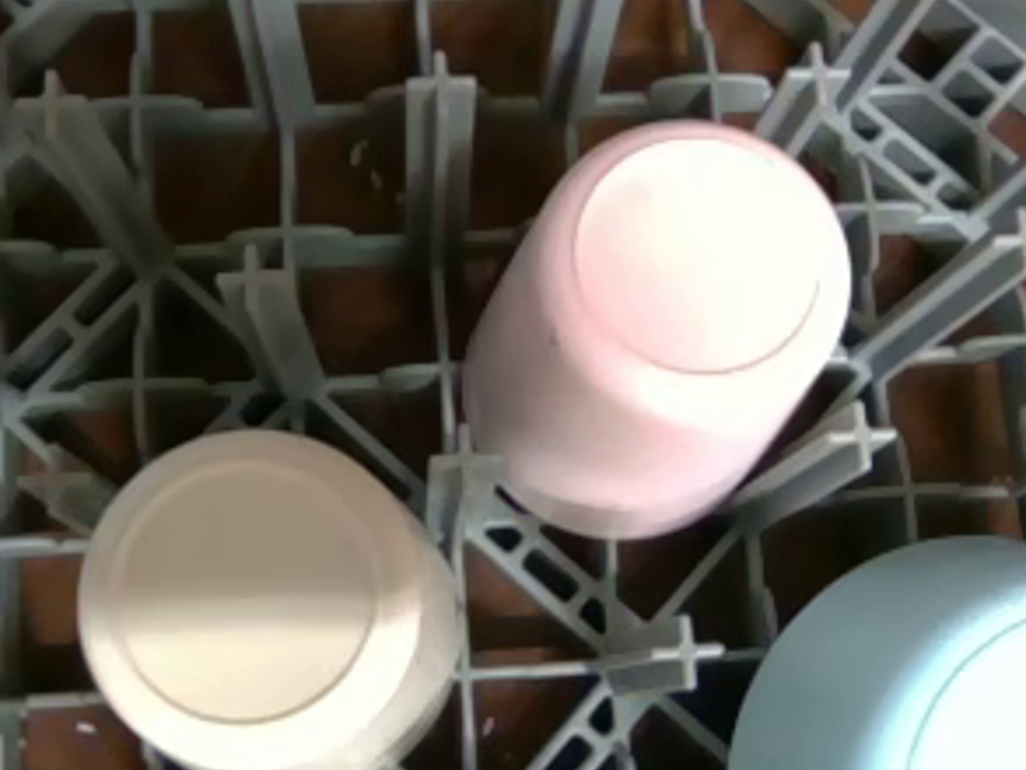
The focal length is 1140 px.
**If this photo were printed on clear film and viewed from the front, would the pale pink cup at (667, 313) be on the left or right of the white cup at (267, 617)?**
right

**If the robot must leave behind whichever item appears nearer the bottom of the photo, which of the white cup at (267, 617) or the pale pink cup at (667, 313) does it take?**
the pale pink cup

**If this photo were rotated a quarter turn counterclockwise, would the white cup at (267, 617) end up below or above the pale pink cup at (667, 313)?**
below

